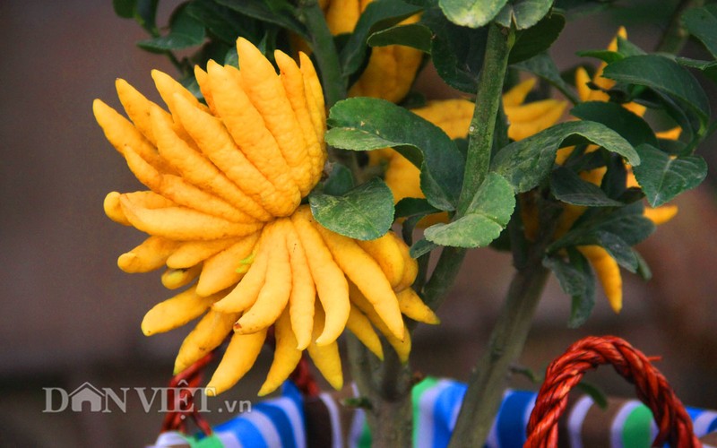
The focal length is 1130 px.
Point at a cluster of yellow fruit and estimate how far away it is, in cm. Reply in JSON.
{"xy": [250, 221], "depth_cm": 62.0}
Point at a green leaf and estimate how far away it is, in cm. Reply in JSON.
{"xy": [545, 148], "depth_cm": 61.9}
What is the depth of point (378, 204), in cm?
61.0
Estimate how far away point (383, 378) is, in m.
0.750
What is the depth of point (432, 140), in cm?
65.1
